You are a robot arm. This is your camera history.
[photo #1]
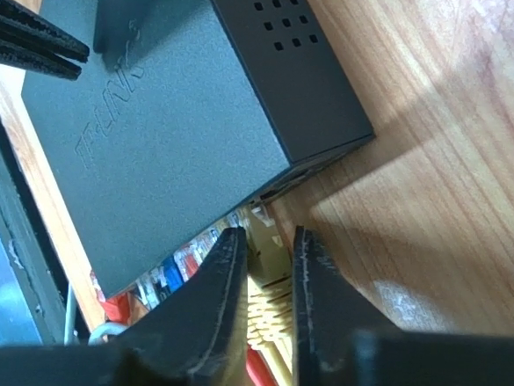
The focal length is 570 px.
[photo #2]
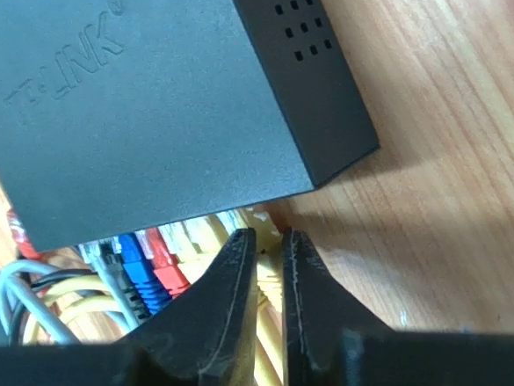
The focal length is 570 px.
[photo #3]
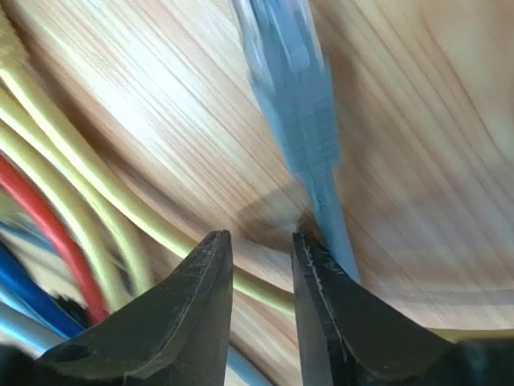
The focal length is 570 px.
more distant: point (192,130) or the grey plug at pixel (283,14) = point (192,130)
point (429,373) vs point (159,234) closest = point (429,373)
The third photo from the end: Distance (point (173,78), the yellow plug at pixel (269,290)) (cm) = 6
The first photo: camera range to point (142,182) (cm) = 17
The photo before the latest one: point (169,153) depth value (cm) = 14
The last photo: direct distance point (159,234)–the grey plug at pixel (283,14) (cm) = 8
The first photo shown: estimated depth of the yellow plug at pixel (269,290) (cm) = 15
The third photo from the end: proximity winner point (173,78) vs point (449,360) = point (449,360)
